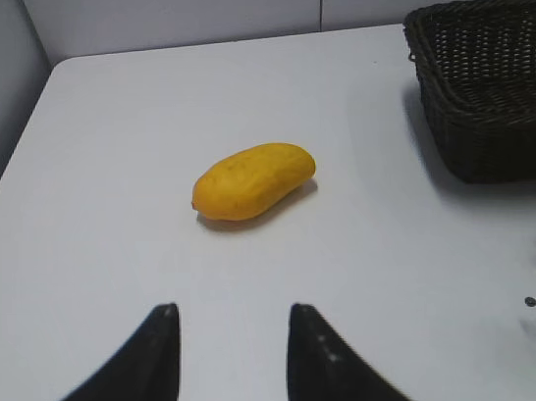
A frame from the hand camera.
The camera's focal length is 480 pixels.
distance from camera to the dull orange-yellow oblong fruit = 45.1 cm
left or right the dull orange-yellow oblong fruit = right
